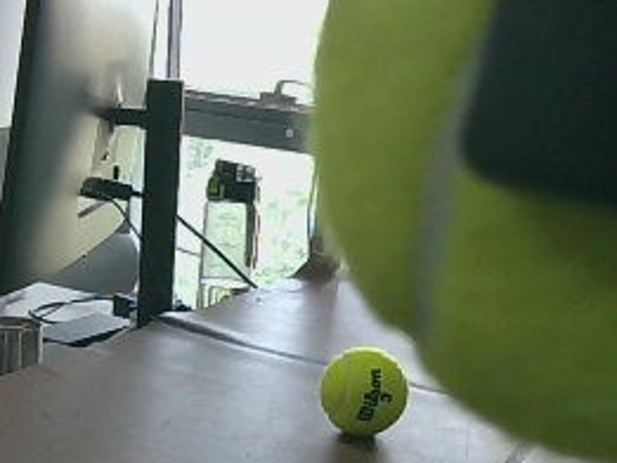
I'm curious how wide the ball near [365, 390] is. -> 6.2 cm.
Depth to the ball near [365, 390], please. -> 82.0 cm.
